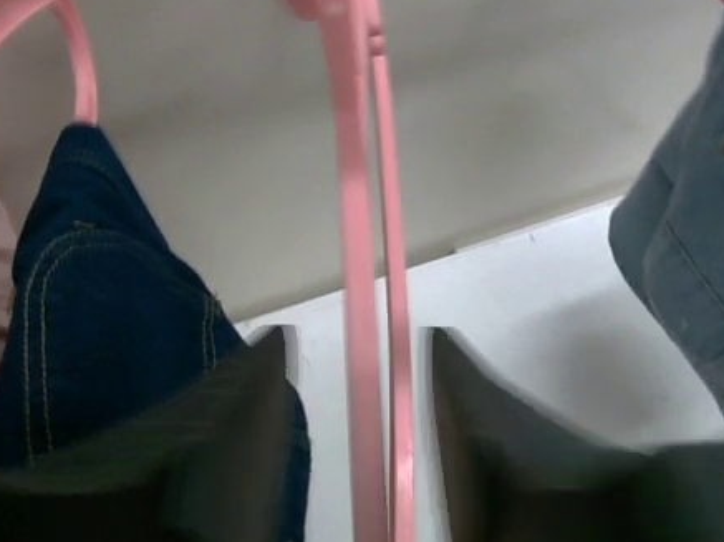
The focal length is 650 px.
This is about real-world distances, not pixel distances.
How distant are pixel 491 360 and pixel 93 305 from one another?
427 mm

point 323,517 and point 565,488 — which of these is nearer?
point 565,488

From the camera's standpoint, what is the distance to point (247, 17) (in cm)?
40.8

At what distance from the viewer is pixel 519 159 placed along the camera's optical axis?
1.997 feet

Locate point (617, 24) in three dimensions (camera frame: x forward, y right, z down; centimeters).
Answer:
(50.6, 20.3, -19.6)

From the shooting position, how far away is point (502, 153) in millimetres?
593

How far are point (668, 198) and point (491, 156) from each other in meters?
0.24

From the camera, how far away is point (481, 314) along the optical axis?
0.64 meters

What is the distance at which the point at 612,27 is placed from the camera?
1.665 feet

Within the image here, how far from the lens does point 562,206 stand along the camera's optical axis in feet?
2.27

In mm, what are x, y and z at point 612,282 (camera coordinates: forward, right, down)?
(646, 253, 12)

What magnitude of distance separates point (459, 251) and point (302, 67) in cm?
29.9

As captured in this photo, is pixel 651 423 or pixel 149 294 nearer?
pixel 149 294

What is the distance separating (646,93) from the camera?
58.5cm

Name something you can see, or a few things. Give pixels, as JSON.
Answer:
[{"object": "empty pink hanger", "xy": [373, 193]}]

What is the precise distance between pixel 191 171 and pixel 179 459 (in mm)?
448

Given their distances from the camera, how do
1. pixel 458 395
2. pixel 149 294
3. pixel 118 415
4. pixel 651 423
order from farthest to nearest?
1. pixel 651 423
2. pixel 149 294
3. pixel 118 415
4. pixel 458 395

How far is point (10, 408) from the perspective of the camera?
0.754 feet
